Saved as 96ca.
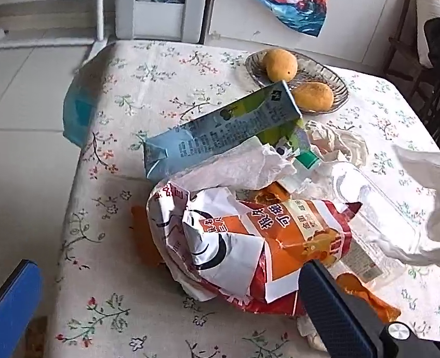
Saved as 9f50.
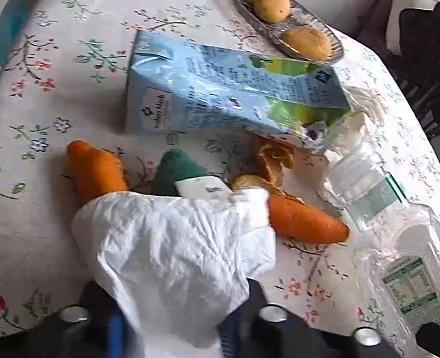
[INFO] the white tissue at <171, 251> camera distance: 0.09 metres
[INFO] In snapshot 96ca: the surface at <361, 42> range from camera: 1.34 metres
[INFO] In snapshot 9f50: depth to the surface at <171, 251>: 0.09 metres
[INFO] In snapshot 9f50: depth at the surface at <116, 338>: 0.07 metres
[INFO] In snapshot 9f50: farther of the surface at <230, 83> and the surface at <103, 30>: The surface at <103, 30>
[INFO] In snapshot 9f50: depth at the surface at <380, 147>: 0.31 metres
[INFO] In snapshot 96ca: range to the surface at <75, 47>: 1.21 metres
